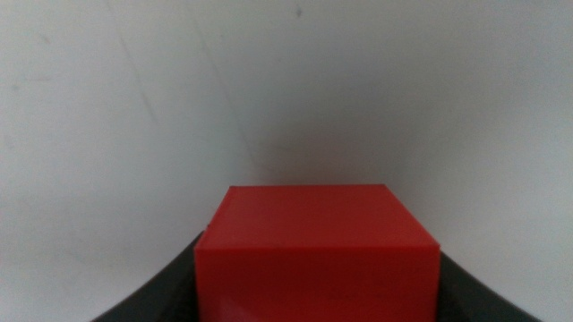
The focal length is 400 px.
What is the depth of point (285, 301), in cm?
8.4
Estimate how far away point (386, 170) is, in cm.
13.6
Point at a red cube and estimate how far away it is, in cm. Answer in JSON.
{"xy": [319, 250], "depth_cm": 8.3}
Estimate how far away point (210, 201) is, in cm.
13.7
